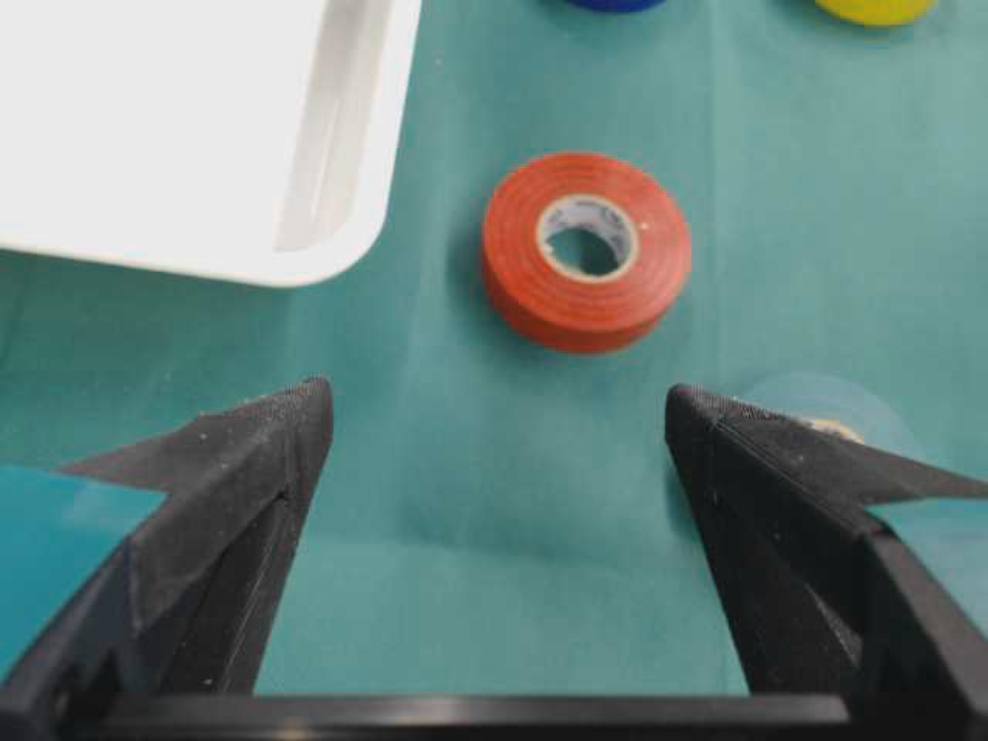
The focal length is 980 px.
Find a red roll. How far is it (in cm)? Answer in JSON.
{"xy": [567, 309], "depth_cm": 32.5}
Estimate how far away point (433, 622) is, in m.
0.292
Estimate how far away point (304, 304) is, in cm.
33.3
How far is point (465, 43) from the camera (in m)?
0.393
